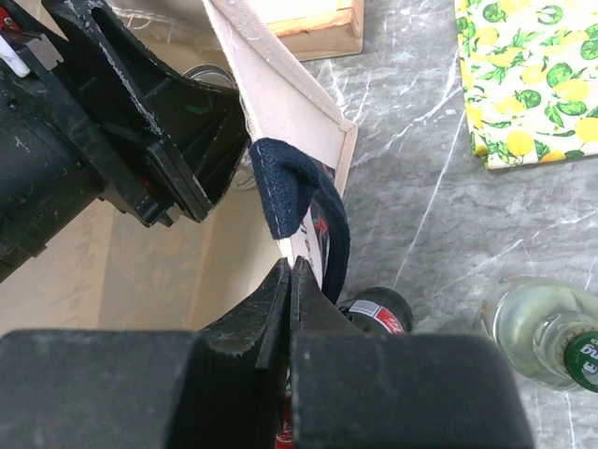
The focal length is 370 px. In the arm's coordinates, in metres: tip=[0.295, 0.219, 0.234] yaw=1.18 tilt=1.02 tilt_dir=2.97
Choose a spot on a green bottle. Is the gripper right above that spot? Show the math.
Green bottle: pixel (540, 320)
Going straight down, the gripper lands at: (380, 264)
Gap right in the image: about 0.107 m
Gap up in the image: about -0.028 m
Image right, in the arm's axes = (cos(yaw), sin(yaw)) = (cos(1.18), sin(1.18)) = (0.381, 0.925)
Image up, in the arm's axes = (-sin(yaw), cos(yaw)) = (-0.925, 0.381)
Move = gap right * image right + gap up * image up = 0.107 * (0.381, 0.925) + (-0.028) * (-0.925, 0.381) = (0.067, 0.088) m
New position = tip + move = (0.295, 0.219) + (0.067, 0.088) = (0.362, 0.307) m
Distance to move = sqrt(0.067^2 + 0.088^2) = 0.111 m
Lined up (within 0.02 m)? 0.111 >= 0.02, so no
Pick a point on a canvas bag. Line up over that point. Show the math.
Canvas bag: pixel (110, 273)
Going straight down, the gripper lands at: (380, 264)
Gap right in the image: about -0.190 m
Gap up in the image: about -0.008 m
Image right, in the arm's axes = (cos(yaw), sin(yaw)) = (cos(1.18), sin(1.18)) = (0.381, 0.925)
Image up, in the arm's axes = (-sin(yaw), cos(yaw)) = (-0.925, 0.381)
Move = gap right * image right + gap up * image up = -0.190 * (0.381, 0.925) + (-0.008) * (-0.925, 0.381) = (-0.065, -0.179) m
New position = tip + move = (0.295, 0.219) + (-0.065, -0.179) = (0.230, 0.040) m
Distance to move = sqrt((-0.065)^2 + (-0.179)^2) = 0.190 m
Lined up already (within 0.02 m)? 0.190 >= 0.02, so no
